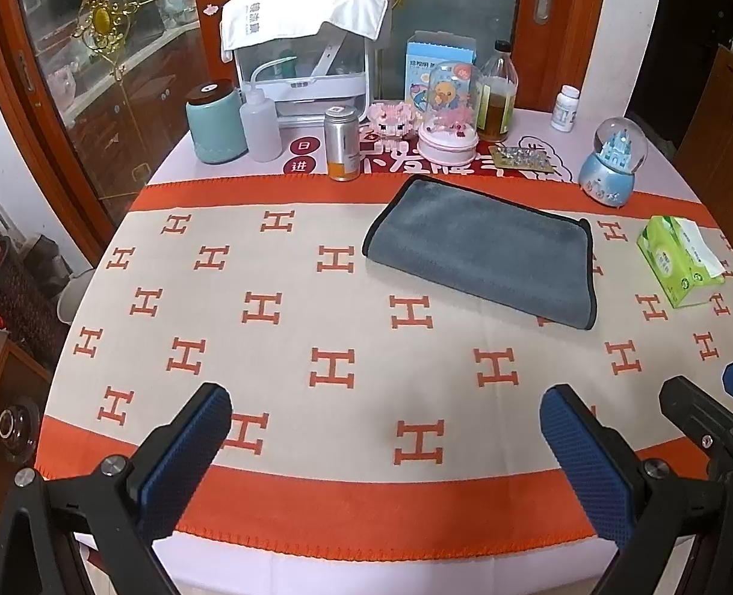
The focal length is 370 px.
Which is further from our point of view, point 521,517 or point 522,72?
point 522,72

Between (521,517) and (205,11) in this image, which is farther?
(205,11)

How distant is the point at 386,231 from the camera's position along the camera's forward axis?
0.461 meters

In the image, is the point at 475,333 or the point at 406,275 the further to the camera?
the point at 406,275

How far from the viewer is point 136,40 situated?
2.091 feet

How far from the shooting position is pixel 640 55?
0.571 meters

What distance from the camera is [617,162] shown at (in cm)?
48.4

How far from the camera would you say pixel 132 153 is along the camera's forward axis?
93.1 centimetres

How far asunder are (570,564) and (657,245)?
0.451 m

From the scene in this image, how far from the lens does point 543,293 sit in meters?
0.410

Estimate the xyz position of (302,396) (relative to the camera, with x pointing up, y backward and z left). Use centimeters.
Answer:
(-10.2, -37.0, 6.6)

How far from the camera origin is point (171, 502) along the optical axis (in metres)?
0.073

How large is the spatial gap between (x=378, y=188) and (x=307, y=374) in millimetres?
315

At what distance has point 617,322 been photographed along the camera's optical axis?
1.319 feet

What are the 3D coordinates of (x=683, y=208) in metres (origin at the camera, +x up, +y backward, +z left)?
(0.177, -0.540, -0.651)

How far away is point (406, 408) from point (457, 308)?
0.449 ft

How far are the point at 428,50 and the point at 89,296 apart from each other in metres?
0.694

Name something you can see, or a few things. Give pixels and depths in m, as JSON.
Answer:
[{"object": "green tissue pack", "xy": [679, 260], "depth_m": 0.386}, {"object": "teal jar", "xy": [215, 121], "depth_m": 0.550}, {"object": "can", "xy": [342, 142], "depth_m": 0.517}, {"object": "grey towel", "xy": [483, 254], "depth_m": 0.457}, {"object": "snow globe", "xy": [612, 163], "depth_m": 0.485}]
